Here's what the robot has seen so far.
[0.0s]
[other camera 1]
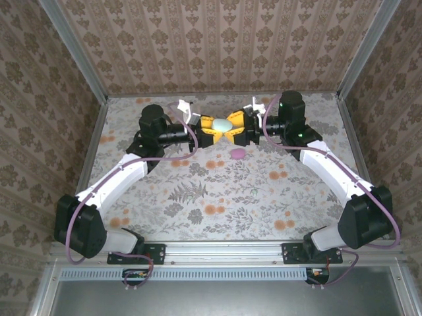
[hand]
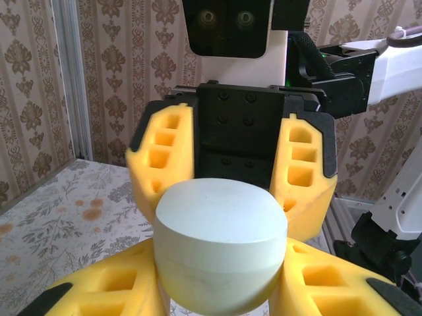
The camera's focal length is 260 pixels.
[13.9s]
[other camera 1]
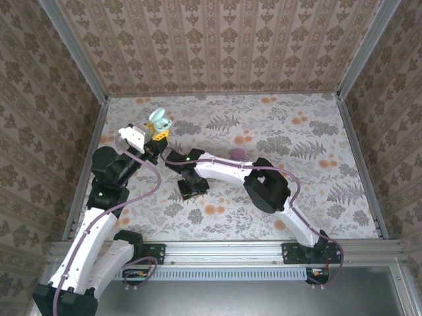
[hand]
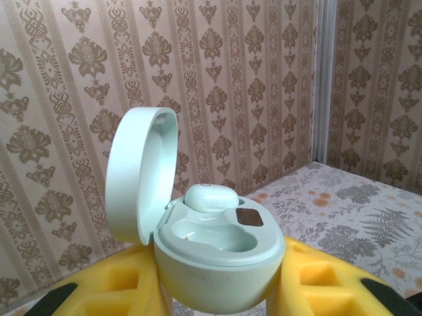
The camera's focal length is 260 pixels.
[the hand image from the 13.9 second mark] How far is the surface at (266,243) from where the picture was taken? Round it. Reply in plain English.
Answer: About 7 centimeters from the camera.
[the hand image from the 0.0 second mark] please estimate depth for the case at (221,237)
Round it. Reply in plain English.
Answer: Close to 6 centimeters.
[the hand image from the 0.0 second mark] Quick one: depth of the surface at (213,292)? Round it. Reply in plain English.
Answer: 6 centimeters.
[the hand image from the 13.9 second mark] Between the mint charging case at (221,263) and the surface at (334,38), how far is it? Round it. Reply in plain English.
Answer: Around 94 centimeters.
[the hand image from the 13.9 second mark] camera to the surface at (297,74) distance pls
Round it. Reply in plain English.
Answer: It's about 82 centimeters away.
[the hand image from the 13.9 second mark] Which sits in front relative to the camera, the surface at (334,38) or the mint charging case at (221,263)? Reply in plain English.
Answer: The closer one is the mint charging case at (221,263).
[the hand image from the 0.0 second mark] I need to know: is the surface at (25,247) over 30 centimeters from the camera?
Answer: yes
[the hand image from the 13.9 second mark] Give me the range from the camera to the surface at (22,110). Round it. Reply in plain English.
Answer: Roughly 45 centimeters.
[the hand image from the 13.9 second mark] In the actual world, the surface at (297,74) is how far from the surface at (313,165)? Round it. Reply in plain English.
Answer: About 32 centimeters.
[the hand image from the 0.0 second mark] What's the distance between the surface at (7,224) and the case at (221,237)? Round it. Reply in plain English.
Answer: Somewhere around 63 centimeters.
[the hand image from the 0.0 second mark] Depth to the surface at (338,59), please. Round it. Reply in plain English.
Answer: 22 centimeters from the camera.
